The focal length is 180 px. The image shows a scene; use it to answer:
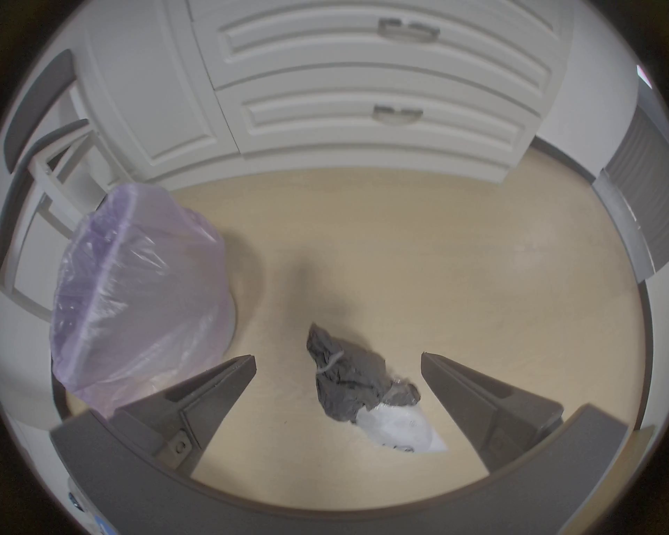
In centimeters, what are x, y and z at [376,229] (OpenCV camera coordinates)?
(8.6, -7.9, 36.0)

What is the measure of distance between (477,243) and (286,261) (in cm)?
41.0

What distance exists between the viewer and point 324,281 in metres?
0.315

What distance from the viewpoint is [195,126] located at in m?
0.316

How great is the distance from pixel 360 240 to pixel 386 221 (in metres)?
0.077

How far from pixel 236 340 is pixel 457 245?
46.5 centimetres

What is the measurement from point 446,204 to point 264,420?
22.55 inches

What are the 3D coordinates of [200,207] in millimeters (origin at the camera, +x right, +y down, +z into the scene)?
(-382, -171, 427)

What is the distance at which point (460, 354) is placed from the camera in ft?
0.805

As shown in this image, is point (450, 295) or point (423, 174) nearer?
point (450, 295)

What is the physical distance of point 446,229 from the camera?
1.166ft

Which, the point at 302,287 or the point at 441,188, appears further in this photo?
the point at 441,188

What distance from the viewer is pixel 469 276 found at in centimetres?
30.5

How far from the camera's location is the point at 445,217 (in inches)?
14.60

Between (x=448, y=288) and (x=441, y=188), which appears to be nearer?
(x=448, y=288)

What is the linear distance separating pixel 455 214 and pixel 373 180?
22.0 centimetres

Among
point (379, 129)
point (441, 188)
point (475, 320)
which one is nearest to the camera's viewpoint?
point (475, 320)

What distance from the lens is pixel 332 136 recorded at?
38.0 cm

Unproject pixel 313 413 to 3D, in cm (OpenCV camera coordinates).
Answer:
(-3.2, 21.6, 22.3)

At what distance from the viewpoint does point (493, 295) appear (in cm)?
28.4

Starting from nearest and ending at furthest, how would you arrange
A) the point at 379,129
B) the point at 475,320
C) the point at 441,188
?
the point at 475,320 → the point at 379,129 → the point at 441,188

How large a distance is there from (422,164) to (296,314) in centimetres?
49.8

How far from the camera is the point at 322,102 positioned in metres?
0.303
